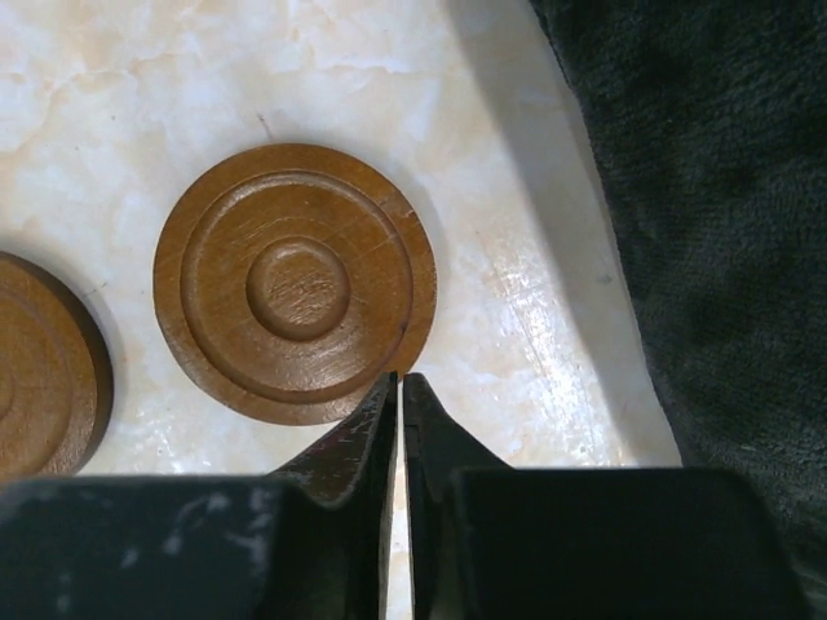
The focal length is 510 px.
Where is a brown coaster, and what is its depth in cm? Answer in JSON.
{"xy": [297, 277], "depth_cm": 19.8}
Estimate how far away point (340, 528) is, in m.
0.04
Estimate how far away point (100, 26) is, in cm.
19.0
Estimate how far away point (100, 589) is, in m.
0.03
